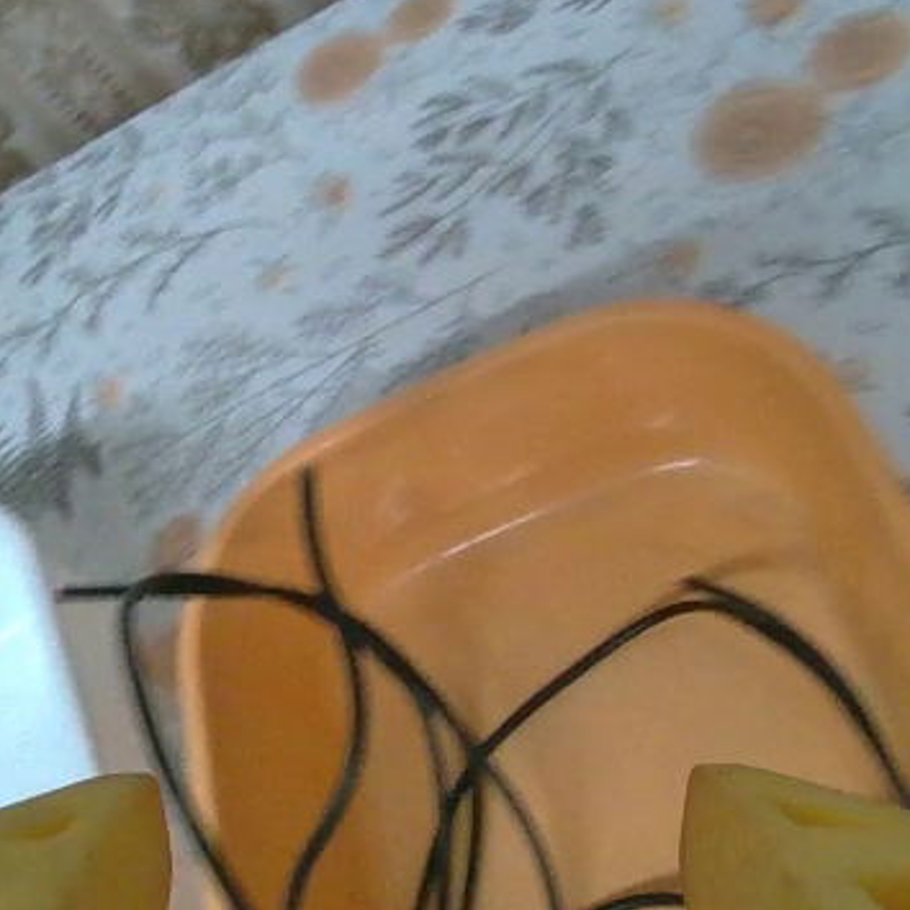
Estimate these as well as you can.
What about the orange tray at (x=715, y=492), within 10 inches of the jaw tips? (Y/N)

Y

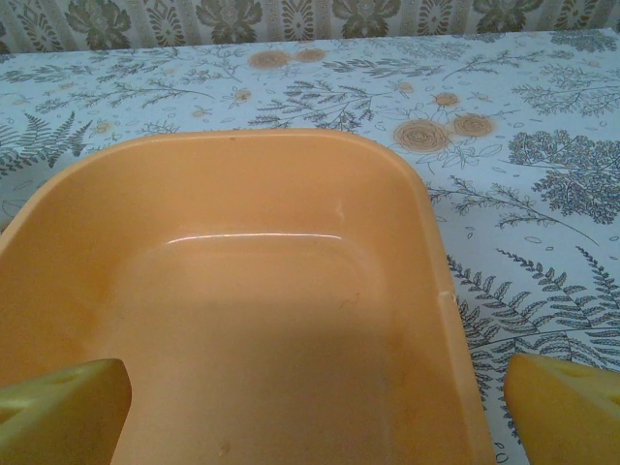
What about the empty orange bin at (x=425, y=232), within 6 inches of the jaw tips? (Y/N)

Y

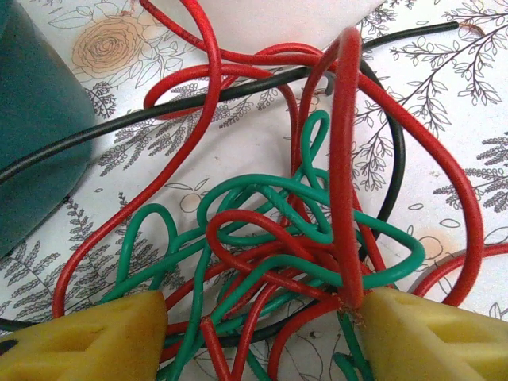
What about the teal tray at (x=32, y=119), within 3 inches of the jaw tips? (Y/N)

N

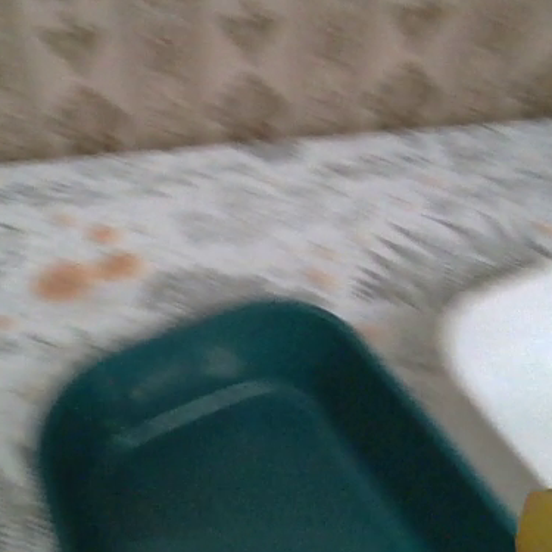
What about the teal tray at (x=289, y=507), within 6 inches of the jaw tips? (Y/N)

N

